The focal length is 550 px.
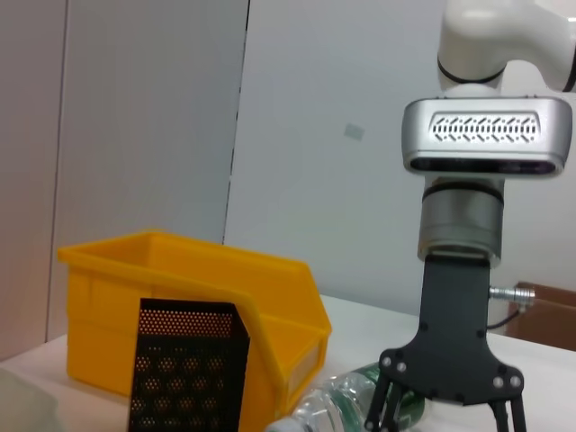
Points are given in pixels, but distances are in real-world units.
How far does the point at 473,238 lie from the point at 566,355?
0.48 metres

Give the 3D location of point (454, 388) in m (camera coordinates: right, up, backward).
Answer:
(0.105, -0.103, -0.336)

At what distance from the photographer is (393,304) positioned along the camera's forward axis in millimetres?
871

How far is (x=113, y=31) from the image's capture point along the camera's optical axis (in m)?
0.59

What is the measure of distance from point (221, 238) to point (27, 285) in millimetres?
432

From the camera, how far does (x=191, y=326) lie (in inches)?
16.43

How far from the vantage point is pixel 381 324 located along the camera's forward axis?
2.496ft

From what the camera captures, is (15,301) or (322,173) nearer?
(15,301)

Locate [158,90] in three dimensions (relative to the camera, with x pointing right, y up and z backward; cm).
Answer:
(-15.3, 16.0, -68.5)

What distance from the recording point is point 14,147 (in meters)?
0.49

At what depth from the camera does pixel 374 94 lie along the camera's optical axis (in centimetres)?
84.8

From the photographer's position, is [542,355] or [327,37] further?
[327,37]

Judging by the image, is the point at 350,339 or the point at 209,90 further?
the point at 209,90

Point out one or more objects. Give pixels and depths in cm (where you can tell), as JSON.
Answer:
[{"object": "yellow bin", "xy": [180, 294], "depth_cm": 43.3}, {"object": "ribbed bottle", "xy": [342, 405], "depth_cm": 40.8}, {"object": "mesh holder", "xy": [185, 370]}]

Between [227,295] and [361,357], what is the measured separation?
27.5 centimetres

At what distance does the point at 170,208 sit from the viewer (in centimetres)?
75.9

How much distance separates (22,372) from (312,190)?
1.698 ft

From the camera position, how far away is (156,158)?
70.6 cm
